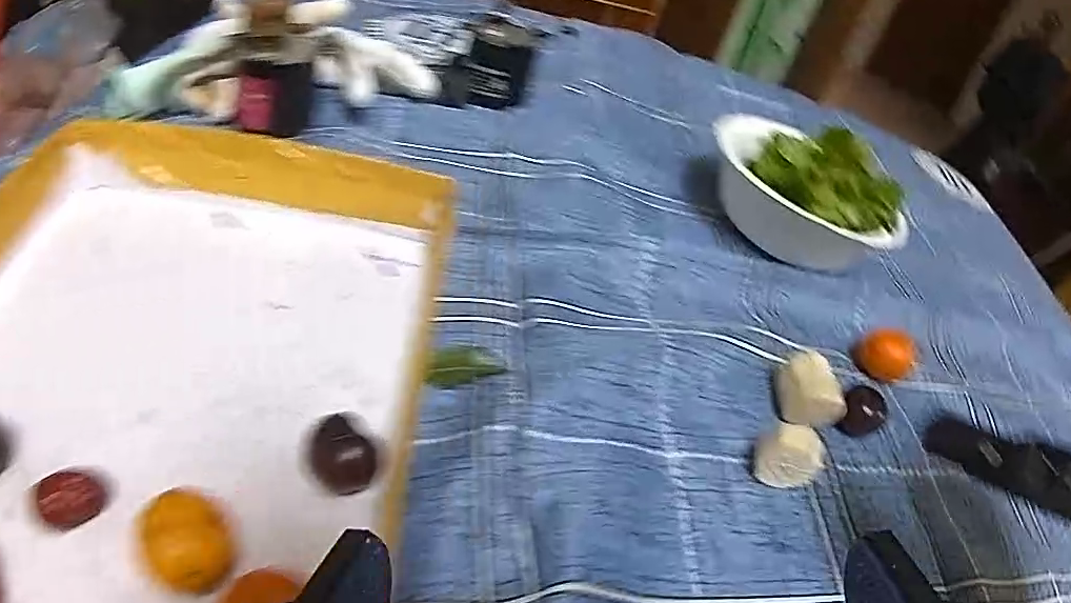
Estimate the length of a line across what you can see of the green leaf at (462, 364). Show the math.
Real size ≈ 3.0 cm
Edge pixels: (426, 372), (495, 358)
Apparent size = √((495 - 426)² + (372 - 358)²) = 70 px
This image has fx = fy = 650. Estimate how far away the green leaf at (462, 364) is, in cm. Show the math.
Distance from the camera = focal length · real size / apparent size = 650 · 3.0 / 70 = 27.9 cm
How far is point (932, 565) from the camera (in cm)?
27.3
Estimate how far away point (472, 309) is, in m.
0.296
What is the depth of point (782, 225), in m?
0.387
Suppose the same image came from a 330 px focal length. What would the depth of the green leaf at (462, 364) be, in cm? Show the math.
Distance from the camera = focal length · real size / apparent size = 330 · 3.0 / 70 = 14.1 cm
